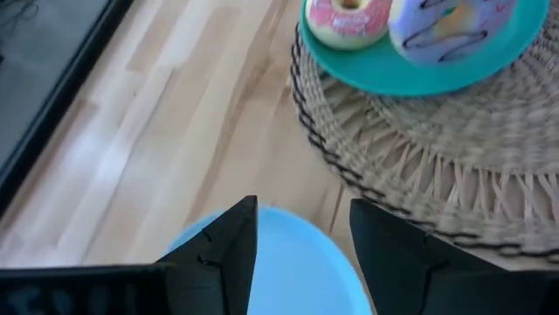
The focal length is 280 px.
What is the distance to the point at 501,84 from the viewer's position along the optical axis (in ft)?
0.791

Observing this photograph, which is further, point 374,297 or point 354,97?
point 354,97

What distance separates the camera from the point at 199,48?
1.146 feet

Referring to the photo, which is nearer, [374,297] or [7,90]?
[374,297]

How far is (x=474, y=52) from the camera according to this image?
0.725ft

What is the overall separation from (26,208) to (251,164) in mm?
273

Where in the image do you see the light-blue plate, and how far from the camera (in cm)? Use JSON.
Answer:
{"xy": [288, 276], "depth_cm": 23.2}

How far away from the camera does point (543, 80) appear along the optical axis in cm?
23.4

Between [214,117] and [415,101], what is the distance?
0.201m

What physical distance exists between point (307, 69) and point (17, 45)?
0.453m

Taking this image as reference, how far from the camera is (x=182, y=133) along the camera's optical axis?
0.310 metres

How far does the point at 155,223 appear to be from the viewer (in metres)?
0.280

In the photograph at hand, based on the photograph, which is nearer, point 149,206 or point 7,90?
point 149,206

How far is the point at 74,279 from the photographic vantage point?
3.5 cm

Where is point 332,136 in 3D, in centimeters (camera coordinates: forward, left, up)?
(26.3, -4.6, 2.4)

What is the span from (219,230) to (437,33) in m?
0.217

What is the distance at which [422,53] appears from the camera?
0.723ft

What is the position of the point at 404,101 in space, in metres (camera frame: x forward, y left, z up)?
(0.255, -0.111, 0.055)
